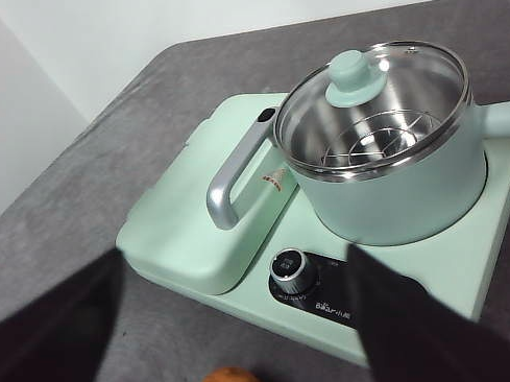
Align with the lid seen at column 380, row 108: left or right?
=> Right.
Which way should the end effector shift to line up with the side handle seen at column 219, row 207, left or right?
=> Left.
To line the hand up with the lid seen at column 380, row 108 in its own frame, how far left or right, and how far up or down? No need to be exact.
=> 117 millimetres right, 33 millimetres down.
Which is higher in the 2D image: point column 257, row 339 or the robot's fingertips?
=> The robot's fingertips.
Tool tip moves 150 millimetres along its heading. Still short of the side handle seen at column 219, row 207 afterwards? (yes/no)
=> Yes.
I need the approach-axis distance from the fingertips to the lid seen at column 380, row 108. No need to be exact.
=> 255 millimetres.
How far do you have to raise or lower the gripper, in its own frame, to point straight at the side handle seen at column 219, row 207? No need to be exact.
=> 131 millimetres down.
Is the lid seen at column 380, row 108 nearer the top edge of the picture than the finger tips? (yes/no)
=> Yes.
